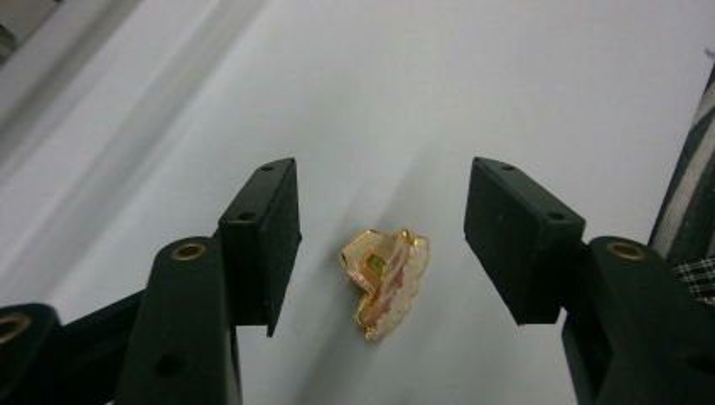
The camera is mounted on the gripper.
depth of the small brooch seen at 387,280 ... 12.0 cm
the spot at 486,361 depth estimate ... 12.3 cm
the spot at 56,80 camera range ... 13.9 cm
more remote of the spot at 525,360 and the spot at 704,132 ... the spot at 704,132
direct distance the spot at 547,272–the small brooch seen at 387,280 ... 5.6 cm
